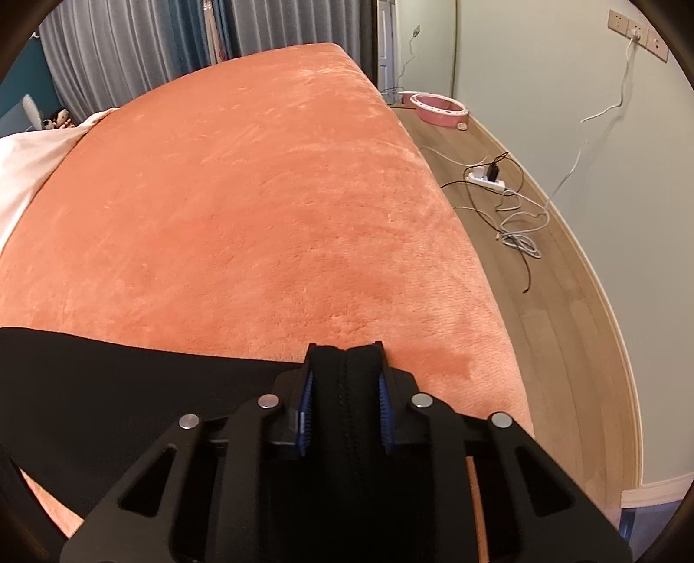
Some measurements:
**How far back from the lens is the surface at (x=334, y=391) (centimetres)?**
10.3

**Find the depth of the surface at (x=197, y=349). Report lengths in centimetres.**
12.2

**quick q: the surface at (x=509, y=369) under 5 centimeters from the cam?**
No

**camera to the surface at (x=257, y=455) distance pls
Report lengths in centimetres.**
5.6

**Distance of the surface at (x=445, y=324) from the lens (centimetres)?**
12.6

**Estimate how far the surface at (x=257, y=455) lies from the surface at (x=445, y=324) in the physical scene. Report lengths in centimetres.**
10.4

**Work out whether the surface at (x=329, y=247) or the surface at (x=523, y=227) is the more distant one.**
surface at (x=523, y=227)

